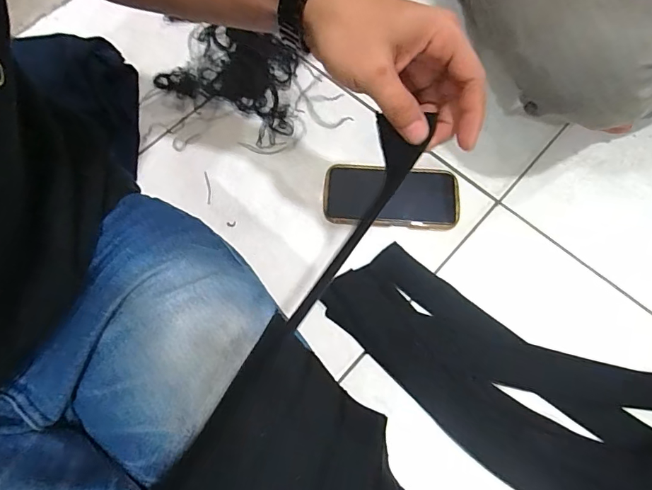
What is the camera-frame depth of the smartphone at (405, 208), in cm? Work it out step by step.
Opposite edges: (322, 192), (459, 201)
Physical size parallel to the image plane: about 17.3 cm
Apparent size = sqrt((459 - 322)^2 + (201 - 192)^2) = 137 px
Focal length: about 430 px
Distance = focal length * physical size / apparent size = 430 * 17.3 / 137 = 54.3 cm
